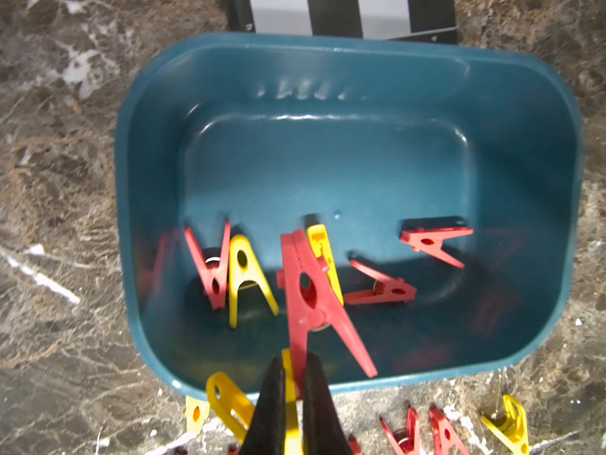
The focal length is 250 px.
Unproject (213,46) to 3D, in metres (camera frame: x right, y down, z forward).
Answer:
(-0.038, -0.072, 0.105)

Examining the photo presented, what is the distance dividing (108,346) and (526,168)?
30.8 cm

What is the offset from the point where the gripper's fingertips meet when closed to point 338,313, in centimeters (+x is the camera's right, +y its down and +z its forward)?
(1.7, -2.1, -0.7)

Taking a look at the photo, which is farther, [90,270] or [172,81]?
[90,270]

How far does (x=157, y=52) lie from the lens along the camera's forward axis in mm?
158

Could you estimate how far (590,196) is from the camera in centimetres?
24.5

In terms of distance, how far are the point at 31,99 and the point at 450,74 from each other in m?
0.252

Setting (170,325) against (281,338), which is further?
(281,338)

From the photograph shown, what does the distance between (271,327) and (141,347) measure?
0.278 ft

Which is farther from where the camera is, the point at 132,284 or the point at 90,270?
the point at 90,270

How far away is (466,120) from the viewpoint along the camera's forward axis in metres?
0.197

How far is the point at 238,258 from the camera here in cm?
17.4

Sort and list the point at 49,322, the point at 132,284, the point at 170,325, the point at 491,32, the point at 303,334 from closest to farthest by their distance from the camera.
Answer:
the point at 303,334, the point at 132,284, the point at 170,325, the point at 49,322, the point at 491,32

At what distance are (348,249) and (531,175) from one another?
126 mm

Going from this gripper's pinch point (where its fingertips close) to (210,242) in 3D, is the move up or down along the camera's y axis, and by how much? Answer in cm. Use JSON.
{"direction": "up", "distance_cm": 3.9}

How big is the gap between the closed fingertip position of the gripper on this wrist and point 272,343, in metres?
0.075

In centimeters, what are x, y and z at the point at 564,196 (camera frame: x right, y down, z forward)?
(15.3, -1.7, 15.9)

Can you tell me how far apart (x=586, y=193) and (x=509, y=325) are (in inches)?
6.47

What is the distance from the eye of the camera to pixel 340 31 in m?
0.153

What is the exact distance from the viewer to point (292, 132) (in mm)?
178

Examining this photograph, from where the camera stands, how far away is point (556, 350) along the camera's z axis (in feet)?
0.849

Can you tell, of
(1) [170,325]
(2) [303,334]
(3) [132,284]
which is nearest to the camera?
(2) [303,334]

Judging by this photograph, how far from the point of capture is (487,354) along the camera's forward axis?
0.162 meters

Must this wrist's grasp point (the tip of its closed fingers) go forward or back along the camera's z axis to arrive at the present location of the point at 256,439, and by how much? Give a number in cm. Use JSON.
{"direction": "back", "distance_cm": 3.6}

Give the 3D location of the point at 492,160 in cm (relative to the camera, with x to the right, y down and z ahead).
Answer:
(14.1, -4.7, 19.8)

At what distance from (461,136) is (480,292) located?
0.113m

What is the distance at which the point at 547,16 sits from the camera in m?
0.213
